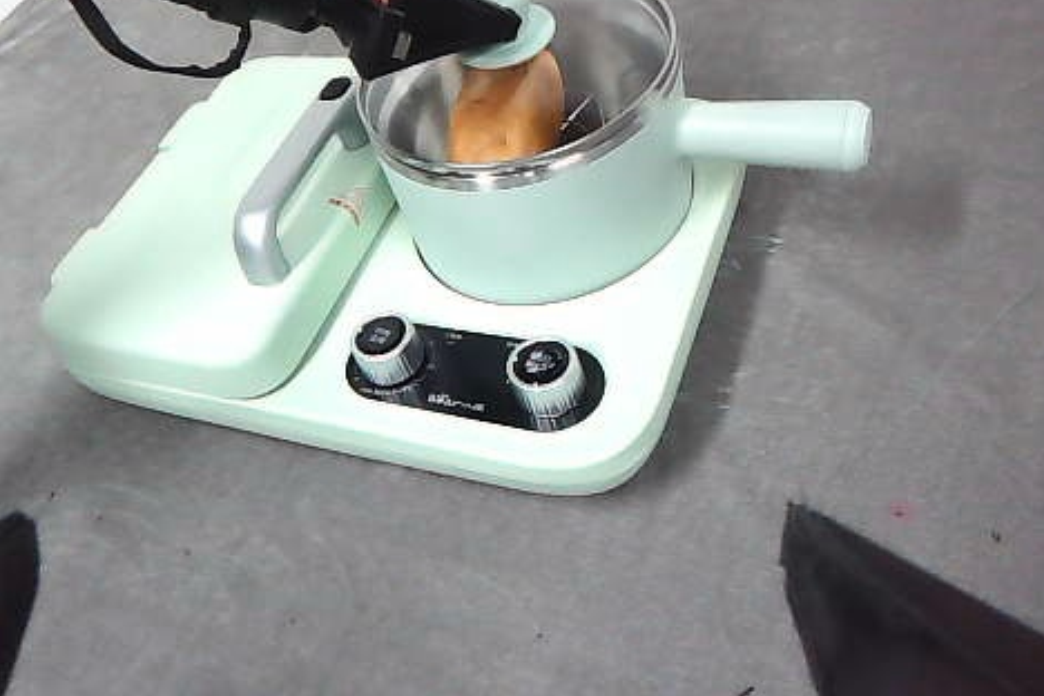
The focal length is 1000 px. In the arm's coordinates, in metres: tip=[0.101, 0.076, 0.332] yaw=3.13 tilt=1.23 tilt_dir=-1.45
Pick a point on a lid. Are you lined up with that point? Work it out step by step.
Lid: pixel (155, 304)
Going straight down, the gripper lands: below the picture
Offset right in the picture ≈ -0.220 m
Offset up in the picture ≈ 0.330 m
Picture right, in the arm's axes = (cos(yaw), sin(yaw)) = (cos(3.13), sin(3.13)) = (-1.000, 0.012)
Picture up, in the arm's axes = (-sin(yaw), cos(yaw)) = (-0.012, -1.000)
Move = offset right * picture right + offset up * picture up = -0.220 * (-1.000, 0.012) + 0.330 * (-0.012, -1.000) = (0.216, -0.333) m
Goal = tip + move = (0.101, 0.076) + (0.216, -0.333) = (0.317, -0.257) m
Length of the move = sqrt(0.216^2 + (-0.333)^2) = 0.397 m
Lined up (within 0.02 m)? 0.397 >= 0.02, so no
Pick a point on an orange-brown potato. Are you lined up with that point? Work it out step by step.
Orange-brown potato: pixel (507, 114)
Going straight down, the gripper lands: below the picture
Offset right in the picture ≈ -0.009 m
Offset up in the picture ≈ 0.351 m
Picture right, in the arm's axes = (cos(yaw), sin(yaw)) = (cos(3.13), sin(3.13)) = (-1.000, 0.012)
Picture up, in the arm's axes = (-sin(yaw), cos(yaw)) = (-0.012, -1.000)
Move = offset right * picture right + offset up * picture up = -0.009 * (-1.000, 0.012) + 0.351 * (-0.012, -1.000) = (0.005, -0.351) m
Goal = tip + move = (0.101, 0.076) + (0.005, -0.351) = (0.106, -0.275) m
Length of the move = sqrt(0.005^2 + (-0.351)^2) = 0.351 m
Lined up (within 0.02 m)? 0.351 >= 0.02, so no
